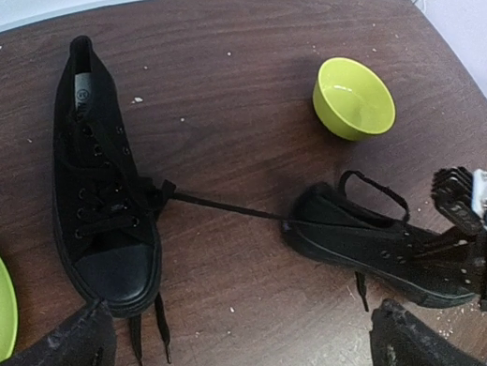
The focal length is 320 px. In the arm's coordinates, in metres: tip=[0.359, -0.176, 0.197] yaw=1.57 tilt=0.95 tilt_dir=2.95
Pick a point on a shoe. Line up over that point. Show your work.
Shoe: at (108, 208)
Spot straight below the gripper: (187, 317)
Gap right in the image ≈ -0.073 m
Gap up in the image ≈ 0.077 m
Image right, in the arm's axes = (cos(yaw), sin(yaw)) = (cos(1.57), sin(1.57)) = (0.001, 1.000)
Image up, in the arm's axes = (-sin(yaw), cos(yaw)) = (-1.000, 0.001)
Move = gap right × image right + gap up × image up = -0.073 × (0.001, 1.000) + 0.077 × (-1.000, 0.001) = (-0.077, -0.073) m
New position = tip + move = (0.359, -0.176) + (-0.077, -0.073) = (0.282, -0.249) m
Length of the move = √((-0.077)² + (-0.073)²) = 0.106 m
Already lined up (within 0.02 m)? 0.106 ≥ 0.02, so no
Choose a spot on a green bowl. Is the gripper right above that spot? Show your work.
Green bowl: at (354, 103)
Spot straight below the gripper: (187, 317)
Gap right in the image ≈ 0.200 m
Gap up in the image ≈ 0.261 m
Image right, in the arm's axes = (cos(yaw), sin(yaw)) = (cos(1.57), sin(1.57)) = (0.001, 1.000)
Image up, in the arm's axes = (-sin(yaw), cos(yaw)) = (-1.000, 0.001)
Move = gap right × image right + gap up × image up = 0.200 × (0.001, 1.000) + 0.261 × (-1.000, 0.001) = (-0.261, 0.200) m
New position = tip + move = (0.359, -0.176) + (-0.261, 0.200) = (0.098, 0.024) m
Length of the move = √((-0.261)² + 0.200²) = 0.329 m
Lined up (within 0.02 m)? 0.329 ≥ 0.02, so no
